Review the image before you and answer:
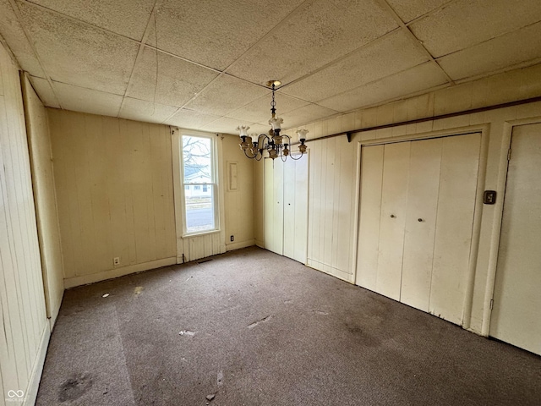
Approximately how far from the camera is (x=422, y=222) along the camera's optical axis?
2.40 metres

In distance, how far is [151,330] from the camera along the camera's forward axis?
84.9 inches

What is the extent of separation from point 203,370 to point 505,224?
2805 mm

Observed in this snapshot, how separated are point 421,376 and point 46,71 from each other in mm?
3856

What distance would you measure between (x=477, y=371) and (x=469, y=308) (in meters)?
0.62

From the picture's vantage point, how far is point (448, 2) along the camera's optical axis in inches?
44.0

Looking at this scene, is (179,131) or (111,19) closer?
(111,19)

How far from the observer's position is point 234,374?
1670 mm

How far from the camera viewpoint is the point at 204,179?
414cm

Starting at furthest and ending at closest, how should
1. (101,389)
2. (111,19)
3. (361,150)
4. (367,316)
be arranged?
1. (361,150)
2. (367,316)
3. (101,389)
4. (111,19)

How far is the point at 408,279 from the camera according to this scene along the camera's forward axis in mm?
2541

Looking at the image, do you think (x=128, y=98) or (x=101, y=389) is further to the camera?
(x=128, y=98)

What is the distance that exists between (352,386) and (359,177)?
86.8 inches

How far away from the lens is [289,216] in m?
4.01

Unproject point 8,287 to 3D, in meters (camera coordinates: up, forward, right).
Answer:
(-0.48, 1.26, -1.51)

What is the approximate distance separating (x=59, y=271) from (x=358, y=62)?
158 inches

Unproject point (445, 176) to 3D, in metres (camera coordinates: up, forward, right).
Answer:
(0.27, 2.22, 1.77)

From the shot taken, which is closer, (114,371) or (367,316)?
(114,371)

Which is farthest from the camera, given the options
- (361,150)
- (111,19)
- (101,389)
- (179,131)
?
(179,131)

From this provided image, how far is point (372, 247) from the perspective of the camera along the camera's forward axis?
286 cm

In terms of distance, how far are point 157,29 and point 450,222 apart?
2921 mm

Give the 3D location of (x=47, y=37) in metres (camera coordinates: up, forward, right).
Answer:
(1.05, 1.39, -1.41)

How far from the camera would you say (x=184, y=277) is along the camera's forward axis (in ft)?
11.0
